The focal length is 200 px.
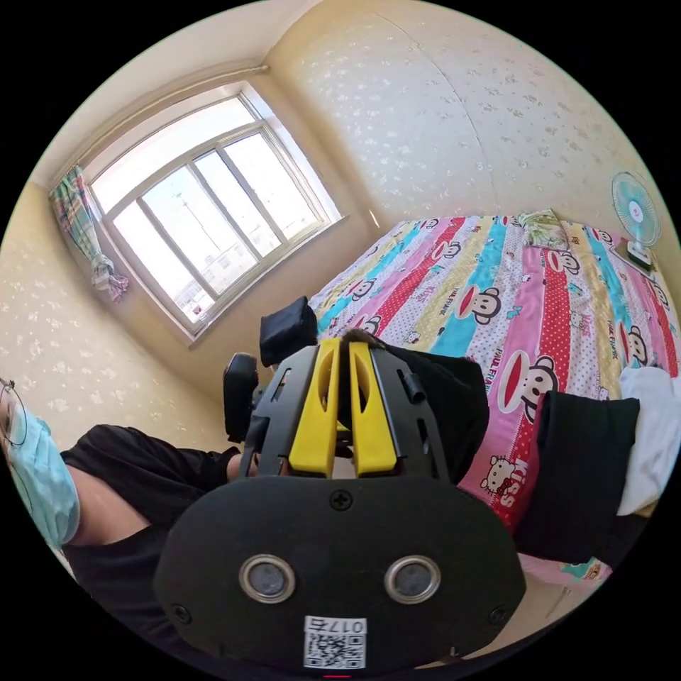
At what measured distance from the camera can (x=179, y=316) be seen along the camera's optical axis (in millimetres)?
1189

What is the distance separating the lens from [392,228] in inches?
62.11

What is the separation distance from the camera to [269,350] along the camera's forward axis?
0.86m

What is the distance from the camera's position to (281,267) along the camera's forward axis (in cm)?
141.3

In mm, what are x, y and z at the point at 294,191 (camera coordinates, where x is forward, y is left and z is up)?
(1450, 424, 1410)

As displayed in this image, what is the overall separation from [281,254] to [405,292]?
3.607 ft

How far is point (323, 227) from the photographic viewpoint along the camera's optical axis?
1.56 m

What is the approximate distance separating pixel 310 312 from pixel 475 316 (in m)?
0.75

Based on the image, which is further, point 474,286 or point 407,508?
point 474,286

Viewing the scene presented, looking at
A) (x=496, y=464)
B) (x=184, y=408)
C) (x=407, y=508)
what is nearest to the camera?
(x=407, y=508)

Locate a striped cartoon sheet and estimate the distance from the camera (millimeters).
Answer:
(511, 283), 542 millimeters

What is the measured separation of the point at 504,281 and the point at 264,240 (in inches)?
65.95

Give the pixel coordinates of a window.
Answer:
(204, 204)

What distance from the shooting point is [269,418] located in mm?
73

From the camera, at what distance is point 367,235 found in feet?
5.63

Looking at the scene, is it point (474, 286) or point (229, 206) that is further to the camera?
point (229, 206)

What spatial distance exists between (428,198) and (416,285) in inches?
37.45

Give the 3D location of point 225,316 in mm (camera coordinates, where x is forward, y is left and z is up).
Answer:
(1288, 836, 224)

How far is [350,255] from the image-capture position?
168.6 centimetres

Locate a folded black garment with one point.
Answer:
(582, 469)

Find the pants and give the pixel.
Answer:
(455,403)
